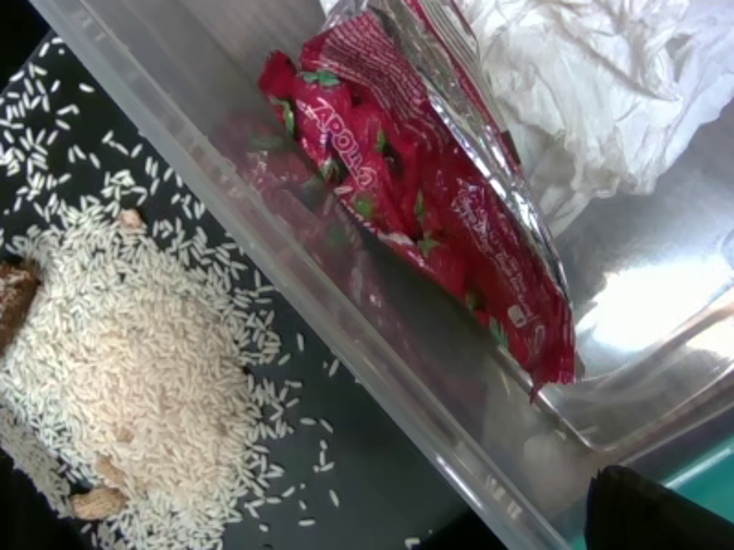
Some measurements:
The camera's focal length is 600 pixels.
- nearest pick (the spot at (563, 15), the spot at (28, 442)): the spot at (563, 15)
- distance camera to the spot at (635, 63): 17.4 centimeters
- estimated depth of the spot at (521, 76): 17.7 centimeters
